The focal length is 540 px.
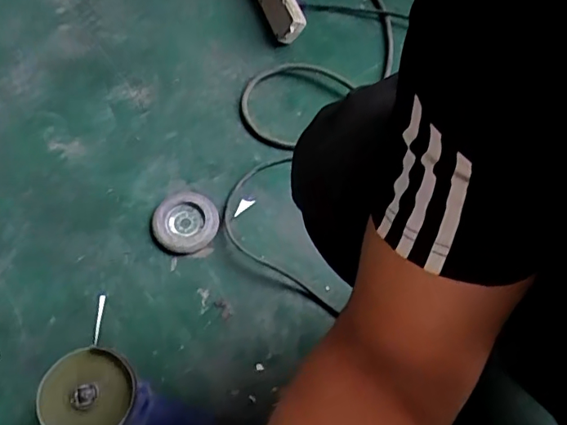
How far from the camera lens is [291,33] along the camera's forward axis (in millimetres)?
907

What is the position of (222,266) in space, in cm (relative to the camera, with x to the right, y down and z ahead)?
(-8.7, 7.8, 77.5)

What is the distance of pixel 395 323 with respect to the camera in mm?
334

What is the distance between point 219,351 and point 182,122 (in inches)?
15.05

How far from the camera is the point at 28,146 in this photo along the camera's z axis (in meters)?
0.842

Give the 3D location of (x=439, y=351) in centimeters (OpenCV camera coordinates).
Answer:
(9.8, 8.7, 33.9)

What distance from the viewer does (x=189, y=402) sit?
0.678 metres

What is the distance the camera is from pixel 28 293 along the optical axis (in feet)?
2.425

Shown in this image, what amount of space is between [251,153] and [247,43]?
276 mm

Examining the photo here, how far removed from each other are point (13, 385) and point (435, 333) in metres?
0.600

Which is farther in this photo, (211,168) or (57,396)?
(211,168)

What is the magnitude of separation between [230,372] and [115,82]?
504 mm

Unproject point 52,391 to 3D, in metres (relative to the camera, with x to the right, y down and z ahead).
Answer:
(-0.263, 0.203, 0.615)

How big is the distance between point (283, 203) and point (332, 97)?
21.6 cm

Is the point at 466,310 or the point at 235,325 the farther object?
the point at 235,325

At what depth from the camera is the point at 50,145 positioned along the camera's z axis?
0.835 metres

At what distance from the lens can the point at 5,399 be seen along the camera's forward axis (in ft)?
2.291

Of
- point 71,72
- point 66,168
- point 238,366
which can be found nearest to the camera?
point 238,366

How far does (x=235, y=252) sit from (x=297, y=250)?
9.1 cm

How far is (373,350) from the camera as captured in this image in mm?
341

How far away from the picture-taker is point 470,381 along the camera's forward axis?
1.177 ft

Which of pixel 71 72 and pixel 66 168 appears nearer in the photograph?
pixel 66 168

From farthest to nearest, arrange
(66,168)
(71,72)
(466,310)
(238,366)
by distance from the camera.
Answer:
1. (71,72)
2. (66,168)
3. (238,366)
4. (466,310)
